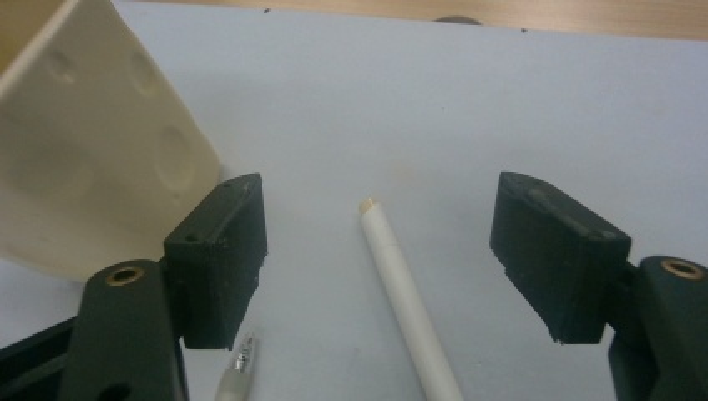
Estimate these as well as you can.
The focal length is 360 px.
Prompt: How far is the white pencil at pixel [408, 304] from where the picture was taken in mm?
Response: 157 millimeters

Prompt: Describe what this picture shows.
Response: A dark two-jawed gripper is held open over a pale surface, with a slim white stick lying between its jaws and a cream container off to the left.

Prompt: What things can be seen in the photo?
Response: There is a cream cup-like container, a long white stick-like object, a pen with a silvery tip, and the dark jaws of a gripper.

